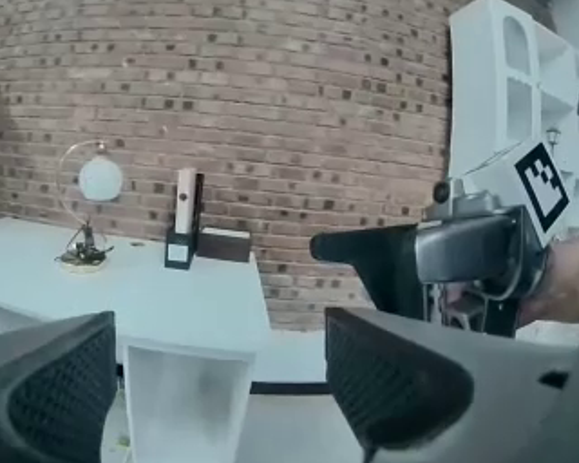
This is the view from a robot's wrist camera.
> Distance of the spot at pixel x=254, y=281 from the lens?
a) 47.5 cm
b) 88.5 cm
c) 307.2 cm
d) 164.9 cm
b) 88.5 cm
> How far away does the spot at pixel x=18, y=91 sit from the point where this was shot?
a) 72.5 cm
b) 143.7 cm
a) 72.5 cm
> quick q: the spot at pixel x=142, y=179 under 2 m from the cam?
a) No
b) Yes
b) Yes
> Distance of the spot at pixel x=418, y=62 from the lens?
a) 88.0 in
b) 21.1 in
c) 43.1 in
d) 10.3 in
c) 43.1 in
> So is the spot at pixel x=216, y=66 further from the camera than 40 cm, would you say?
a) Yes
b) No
a) Yes
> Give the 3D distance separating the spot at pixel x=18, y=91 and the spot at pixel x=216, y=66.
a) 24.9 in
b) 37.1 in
b) 37.1 in
